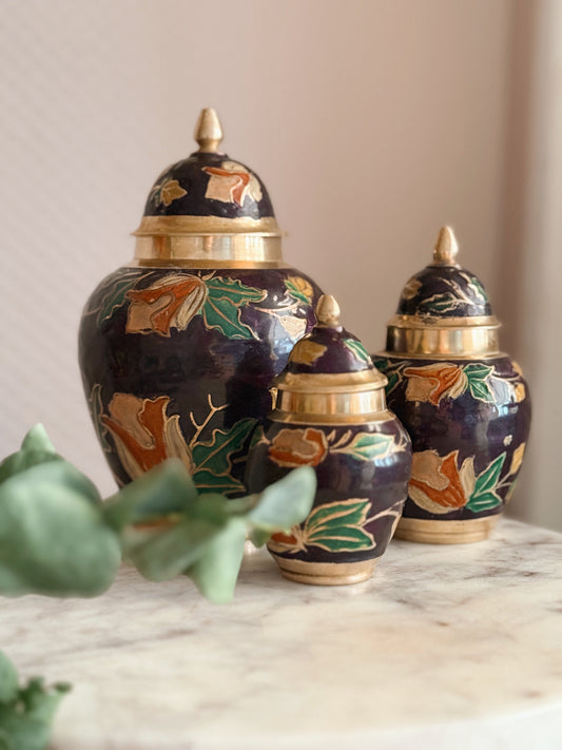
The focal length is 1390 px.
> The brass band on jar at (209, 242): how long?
2.7 inches
